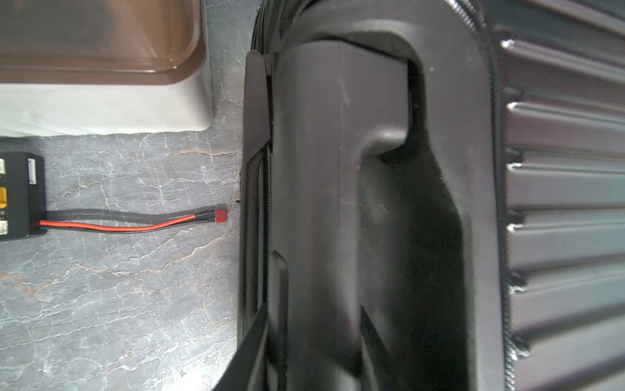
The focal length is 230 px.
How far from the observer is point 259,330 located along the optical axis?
0.259ft

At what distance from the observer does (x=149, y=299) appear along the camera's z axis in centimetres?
22.4

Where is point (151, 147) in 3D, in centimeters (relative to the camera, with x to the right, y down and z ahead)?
(-16.1, -4.5, 22.7)

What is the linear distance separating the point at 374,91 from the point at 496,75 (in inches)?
1.74

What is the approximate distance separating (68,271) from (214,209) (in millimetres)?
132

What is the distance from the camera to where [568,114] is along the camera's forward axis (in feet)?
0.32

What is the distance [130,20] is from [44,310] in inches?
9.78

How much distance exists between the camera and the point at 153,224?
226mm

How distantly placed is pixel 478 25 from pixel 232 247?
247 mm

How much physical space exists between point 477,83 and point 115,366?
33.0 cm

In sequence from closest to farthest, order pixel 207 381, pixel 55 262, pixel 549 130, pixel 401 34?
pixel 401 34 → pixel 549 130 → pixel 55 262 → pixel 207 381

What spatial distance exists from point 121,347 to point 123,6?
26.1 centimetres

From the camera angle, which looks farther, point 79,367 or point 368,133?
point 79,367

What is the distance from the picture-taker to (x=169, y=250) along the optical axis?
23.0cm

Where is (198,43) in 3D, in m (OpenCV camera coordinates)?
(-0.057, -0.071, 0.112)

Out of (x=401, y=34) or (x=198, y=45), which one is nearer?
(x=401, y=34)

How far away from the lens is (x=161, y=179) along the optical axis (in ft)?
0.75

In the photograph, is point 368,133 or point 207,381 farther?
point 207,381

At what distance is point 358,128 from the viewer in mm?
70

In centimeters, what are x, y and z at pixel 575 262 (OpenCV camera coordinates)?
(11.3, 2.7, 10.2)

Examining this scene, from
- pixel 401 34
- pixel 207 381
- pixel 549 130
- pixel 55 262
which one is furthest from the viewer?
pixel 207 381

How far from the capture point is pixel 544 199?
3.69 inches

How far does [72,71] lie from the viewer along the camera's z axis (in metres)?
0.10
